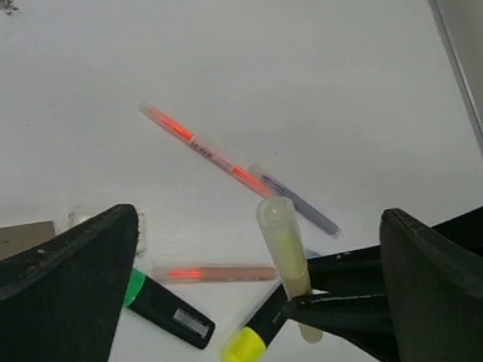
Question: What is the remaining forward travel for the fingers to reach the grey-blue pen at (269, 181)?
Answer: 206mm

